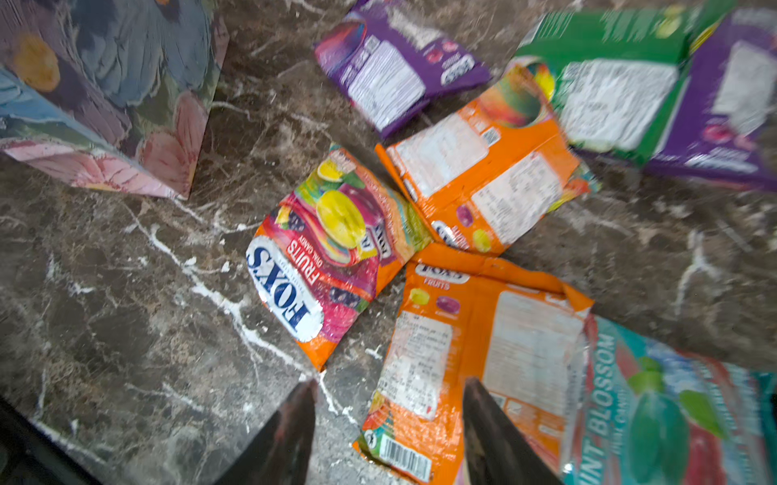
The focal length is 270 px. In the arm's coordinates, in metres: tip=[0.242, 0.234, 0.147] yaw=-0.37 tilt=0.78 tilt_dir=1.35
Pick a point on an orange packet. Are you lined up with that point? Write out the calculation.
Orange packet: at (489, 320)
Spot straight below the gripper: (406, 361)
Gap right in the image ~ 0.060 m
Gap up in the image ~ 0.026 m
Image right, in the arm's axes = (cos(yaw), sin(yaw)) = (cos(-0.37), sin(-0.37)) = (0.932, -0.362)
Image up, in the arm's axes = (-sin(yaw), cos(yaw)) = (0.362, 0.932)
Move = gap right * image right + gap up * image up = 0.060 * (0.932, -0.362) + 0.026 * (0.362, 0.932) = (0.065, 0.003) m
Target = tip + move = (0.242, 0.234) + (0.065, 0.003) = (0.307, 0.237) m
Length of the move = sqrt(0.065**2 + 0.003**2) = 0.065 m
Lined up (within 0.02 m)? 0.065 >= 0.02, so no
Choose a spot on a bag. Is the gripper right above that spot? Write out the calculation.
Bag: at (341, 235)
Spot straight below the gripper: (406, 361)
Gap right in the image ~ -0.048 m
Gap up in the image ~ 0.089 m
Image right, in the arm's axes = (cos(yaw), sin(yaw)) = (cos(-0.37), sin(-0.37)) = (0.932, -0.362)
Image up, in the arm's axes = (-sin(yaw), cos(yaw)) = (0.362, 0.932)
Move = gap right * image right + gap up * image up = -0.048 * (0.932, -0.362) + 0.089 * (0.362, 0.932) = (-0.013, 0.100) m
Target = tip + move = (0.242, 0.234) + (-0.013, 0.100) = (0.229, 0.334) m
Length of the move = sqrt((-0.013)**2 + 0.100**2) = 0.101 m
Lined up (within 0.02 m)? 0.101 >= 0.02, so no
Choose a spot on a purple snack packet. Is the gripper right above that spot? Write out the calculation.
Purple snack packet: at (395, 64)
Spot straight below the gripper: (406, 361)
Gap right in the image ~ -0.004 m
Gap up in the image ~ 0.245 m
Image right, in the arm's axes = (cos(yaw), sin(yaw)) = (cos(-0.37), sin(-0.37)) = (0.932, -0.362)
Image up, in the arm's axes = (-sin(yaw), cos(yaw)) = (0.362, 0.932)
Move = gap right * image right + gap up * image up = -0.004 * (0.932, -0.362) + 0.245 * (0.362, 0.932) = (0.085, 0.230) m
Target = tip + move = (0.242, 0.234) + (0.085, 0.230) = (0.327, 0.464) m
Length of the move = sqrt(0.085**2 + 0.230**2) = 0.245 m
Lined up (within 0.02 m)? 0.245 >= 0.02, so no
